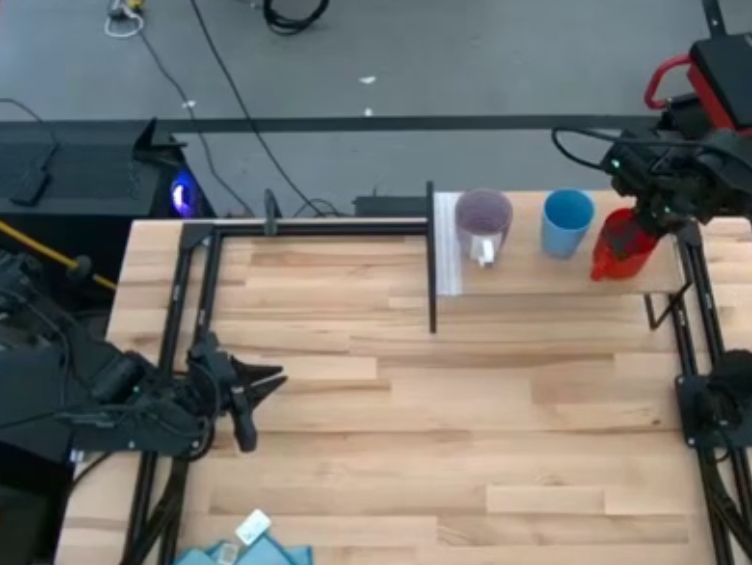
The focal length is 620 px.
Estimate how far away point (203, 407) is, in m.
0.837
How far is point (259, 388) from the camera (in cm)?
88.0
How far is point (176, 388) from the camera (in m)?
0.833
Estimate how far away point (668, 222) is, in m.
0.800
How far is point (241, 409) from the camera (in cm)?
85.3
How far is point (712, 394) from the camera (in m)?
0.934
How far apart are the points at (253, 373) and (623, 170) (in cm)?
58.3
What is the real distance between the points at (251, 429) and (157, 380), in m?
0.135
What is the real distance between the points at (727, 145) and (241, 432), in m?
0.690
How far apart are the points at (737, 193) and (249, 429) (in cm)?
66.3
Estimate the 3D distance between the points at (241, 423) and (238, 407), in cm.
2.8
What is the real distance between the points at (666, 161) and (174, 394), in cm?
69.7
